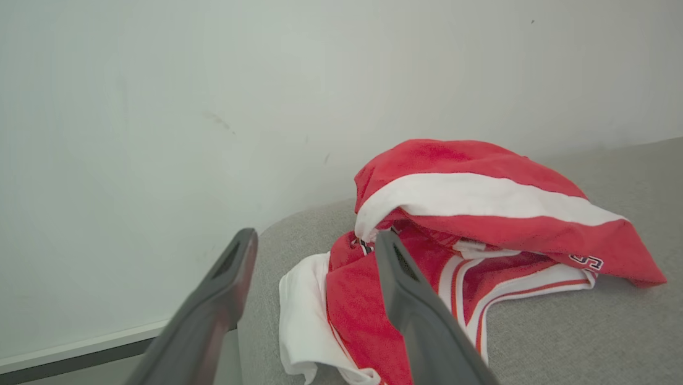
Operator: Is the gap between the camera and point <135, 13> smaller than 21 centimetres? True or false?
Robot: false
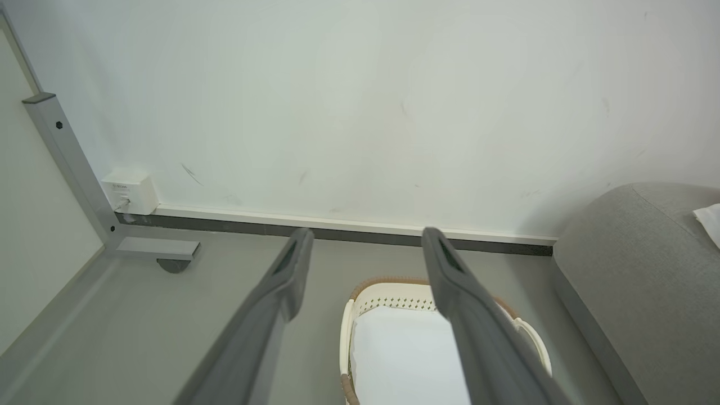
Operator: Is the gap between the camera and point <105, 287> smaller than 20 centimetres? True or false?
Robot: false
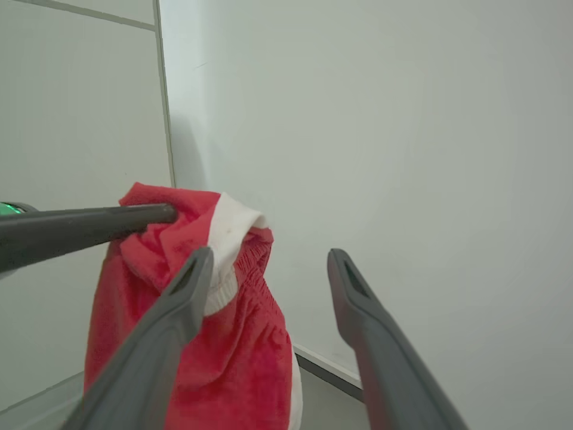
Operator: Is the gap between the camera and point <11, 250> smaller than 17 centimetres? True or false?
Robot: true
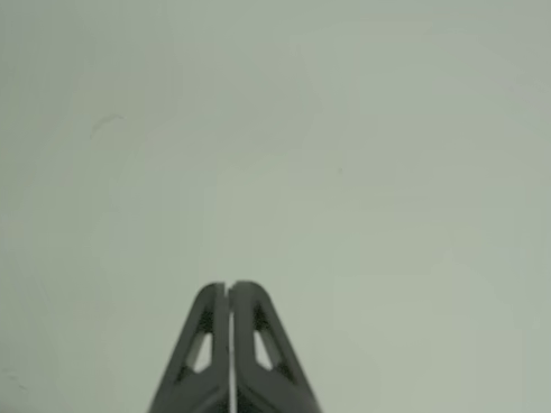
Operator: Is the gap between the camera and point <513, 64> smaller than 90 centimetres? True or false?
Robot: true
